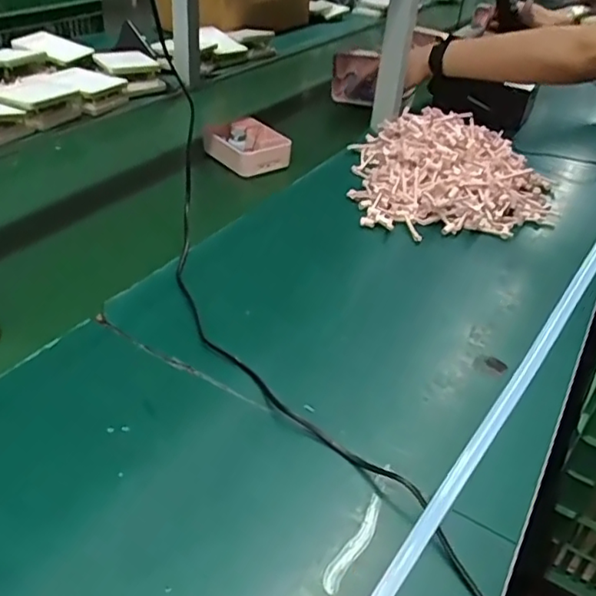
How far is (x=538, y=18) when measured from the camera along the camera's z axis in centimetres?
115.6

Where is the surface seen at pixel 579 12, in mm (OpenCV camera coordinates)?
(883, -895, 1853)

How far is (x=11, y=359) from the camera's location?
98.2 cm

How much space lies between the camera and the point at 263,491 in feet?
1.497

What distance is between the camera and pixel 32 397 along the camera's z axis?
50.4 centimetres

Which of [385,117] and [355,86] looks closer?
[385,117]

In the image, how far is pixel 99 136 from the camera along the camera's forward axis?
105.0 cm

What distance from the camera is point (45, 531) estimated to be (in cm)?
40.8

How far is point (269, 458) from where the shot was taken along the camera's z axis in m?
0.483

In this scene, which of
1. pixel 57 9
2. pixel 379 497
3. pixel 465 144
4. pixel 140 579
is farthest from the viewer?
pixel 57 9

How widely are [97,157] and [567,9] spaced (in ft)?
5.360

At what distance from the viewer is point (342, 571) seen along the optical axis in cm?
41.1

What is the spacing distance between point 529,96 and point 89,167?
82.5cm

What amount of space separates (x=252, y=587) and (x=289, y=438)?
0.130 m

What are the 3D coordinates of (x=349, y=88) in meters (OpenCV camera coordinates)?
(0.109, -0.440, 1.242)

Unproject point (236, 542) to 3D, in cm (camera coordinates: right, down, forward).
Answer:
(-4.4, 17.4, 42.1)

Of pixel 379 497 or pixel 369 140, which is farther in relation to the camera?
pixel 369 140

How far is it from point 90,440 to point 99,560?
0.106 m

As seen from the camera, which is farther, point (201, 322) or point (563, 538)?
point (563, 538)

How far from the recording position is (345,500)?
459mm

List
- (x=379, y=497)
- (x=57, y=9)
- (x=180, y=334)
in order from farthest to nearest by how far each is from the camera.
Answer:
(x=57, y=9), (x=180, y=334), (x=379, y=497)

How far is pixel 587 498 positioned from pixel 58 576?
578mm

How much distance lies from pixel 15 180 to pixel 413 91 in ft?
2.484
